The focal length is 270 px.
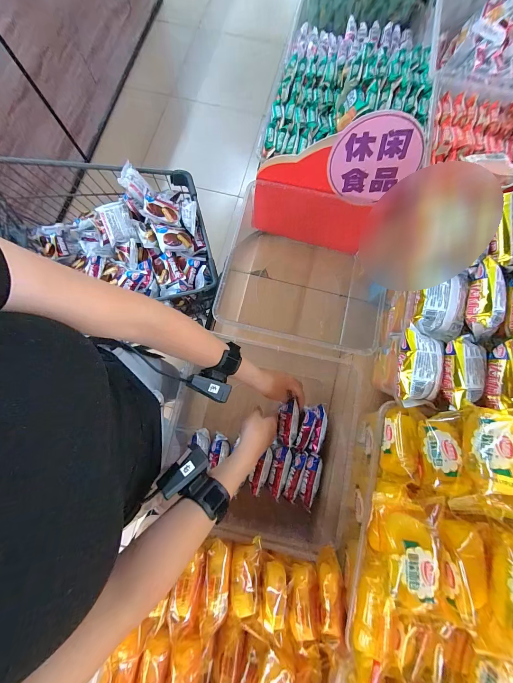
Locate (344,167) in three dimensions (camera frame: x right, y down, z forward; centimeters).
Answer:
(16.3, -32.1, 48.8)

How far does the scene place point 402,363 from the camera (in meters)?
0.34

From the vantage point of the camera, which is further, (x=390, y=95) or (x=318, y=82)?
(x=318, y=82)

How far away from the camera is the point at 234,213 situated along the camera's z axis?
148.3 centimetres

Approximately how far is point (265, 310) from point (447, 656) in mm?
627

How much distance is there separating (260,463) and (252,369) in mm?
186

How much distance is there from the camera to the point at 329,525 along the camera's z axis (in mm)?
455

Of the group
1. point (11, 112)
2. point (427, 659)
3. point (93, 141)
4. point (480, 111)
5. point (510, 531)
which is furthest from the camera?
point (93, 141)

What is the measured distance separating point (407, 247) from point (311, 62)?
1.509 ft

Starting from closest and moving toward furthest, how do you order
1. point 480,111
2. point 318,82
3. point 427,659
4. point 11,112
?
point 427,659, point 480,111, point 318,82, point 11,112

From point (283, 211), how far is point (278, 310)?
23.4 cm

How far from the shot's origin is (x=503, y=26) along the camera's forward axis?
537 mm

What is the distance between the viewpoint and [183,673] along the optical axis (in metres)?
0.32

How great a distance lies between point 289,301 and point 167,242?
340mm

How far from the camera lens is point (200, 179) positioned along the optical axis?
5.887ft

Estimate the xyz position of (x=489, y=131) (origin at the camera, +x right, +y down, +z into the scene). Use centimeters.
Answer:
(42.9, -38.6, 48.7)

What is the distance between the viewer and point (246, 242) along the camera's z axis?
25.88 inches

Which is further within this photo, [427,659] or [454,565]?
[427,659]

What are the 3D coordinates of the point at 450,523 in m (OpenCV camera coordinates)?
(0.203, 0.191, 0.278)

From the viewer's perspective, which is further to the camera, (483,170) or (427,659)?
(483,170)

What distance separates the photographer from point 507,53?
21.35 inches

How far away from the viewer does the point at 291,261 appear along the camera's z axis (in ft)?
2.15

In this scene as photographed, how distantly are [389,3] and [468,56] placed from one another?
397 mm
